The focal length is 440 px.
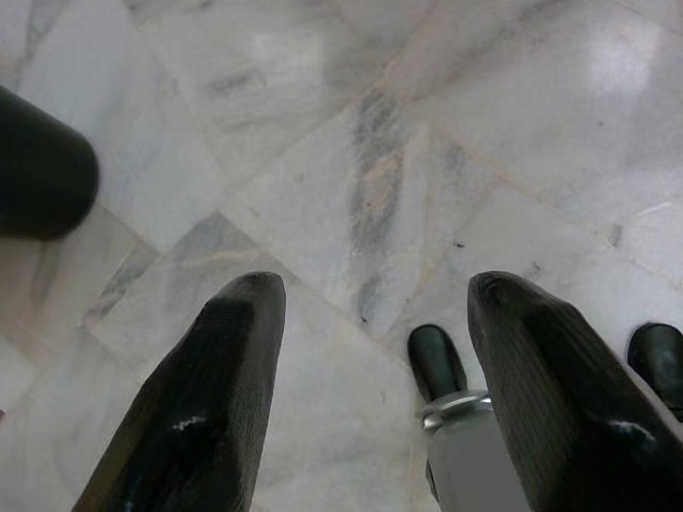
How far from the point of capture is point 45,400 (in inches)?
33.44

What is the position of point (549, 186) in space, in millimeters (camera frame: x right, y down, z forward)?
(303, -101, 647)

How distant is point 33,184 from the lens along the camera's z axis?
78.2 centimetres

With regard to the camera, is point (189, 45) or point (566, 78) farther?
point (189, 45)

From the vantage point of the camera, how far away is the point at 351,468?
669mm

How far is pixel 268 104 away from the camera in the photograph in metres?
0.77

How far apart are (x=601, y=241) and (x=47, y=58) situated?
1.09 meters

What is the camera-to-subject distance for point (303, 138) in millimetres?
743

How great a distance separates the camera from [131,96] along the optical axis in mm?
852

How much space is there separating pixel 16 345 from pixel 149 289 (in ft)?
1.08

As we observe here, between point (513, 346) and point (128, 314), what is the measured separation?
0.87 metres

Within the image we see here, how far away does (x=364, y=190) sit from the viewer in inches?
27.85

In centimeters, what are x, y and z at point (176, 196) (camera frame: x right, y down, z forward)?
(-31.5, -10.6, 80.7)

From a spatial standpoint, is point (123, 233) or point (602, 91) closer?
point (602, 91)

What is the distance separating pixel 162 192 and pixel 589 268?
0.74 m

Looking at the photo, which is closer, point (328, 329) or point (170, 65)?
point (328, 329)

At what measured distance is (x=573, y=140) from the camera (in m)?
0.65

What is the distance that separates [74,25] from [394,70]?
0.68 meters

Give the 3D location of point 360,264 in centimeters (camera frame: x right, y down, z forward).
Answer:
(2.3, 1.6, 69.7)

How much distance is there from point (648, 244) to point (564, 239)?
11.0 centimetres

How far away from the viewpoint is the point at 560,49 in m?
0.67
